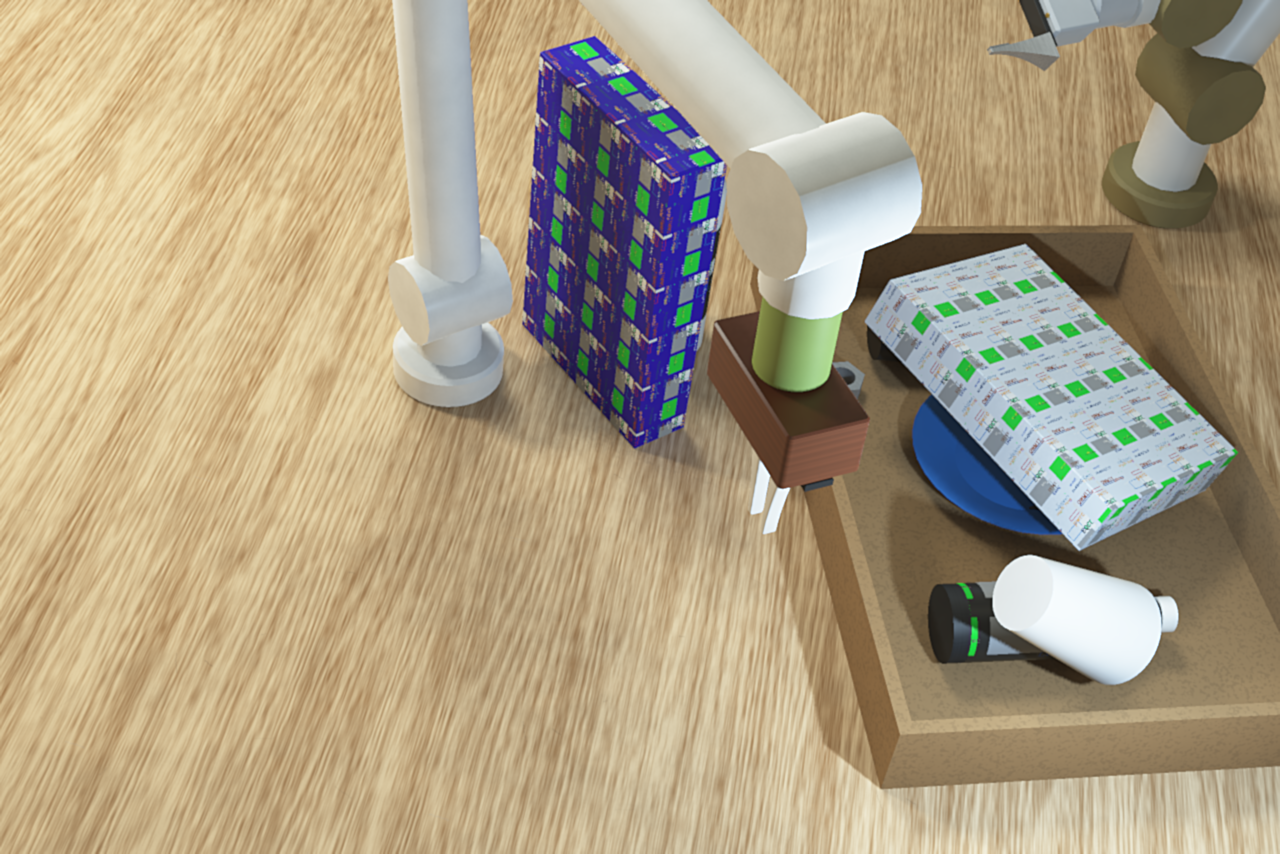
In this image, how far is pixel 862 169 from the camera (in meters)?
0.979

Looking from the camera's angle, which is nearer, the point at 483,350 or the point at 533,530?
the point at 533,530

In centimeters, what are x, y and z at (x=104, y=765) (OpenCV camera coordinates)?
(-40.2, 25.4, 128.9)

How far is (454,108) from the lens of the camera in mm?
1410

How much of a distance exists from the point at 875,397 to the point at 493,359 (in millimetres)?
369

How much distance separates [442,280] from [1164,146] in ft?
2.724

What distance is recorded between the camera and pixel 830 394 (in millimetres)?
1093

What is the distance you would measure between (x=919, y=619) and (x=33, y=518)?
75.5 centimetres

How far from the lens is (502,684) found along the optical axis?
1376 mm

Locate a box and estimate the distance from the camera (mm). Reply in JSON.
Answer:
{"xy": [618, 237], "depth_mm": 1457}

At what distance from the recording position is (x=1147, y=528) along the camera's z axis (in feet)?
5.126

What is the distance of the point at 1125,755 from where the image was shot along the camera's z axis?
135.1cm

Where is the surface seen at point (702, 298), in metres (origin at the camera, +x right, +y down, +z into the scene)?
(0.054, -0.111, 1.483)

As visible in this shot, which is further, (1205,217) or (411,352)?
(1205,217)

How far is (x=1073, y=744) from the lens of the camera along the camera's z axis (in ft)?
4.361

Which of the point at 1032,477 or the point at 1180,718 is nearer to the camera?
the point at 1180,718

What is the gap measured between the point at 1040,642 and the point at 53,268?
3.276ft

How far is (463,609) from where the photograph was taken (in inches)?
56.10
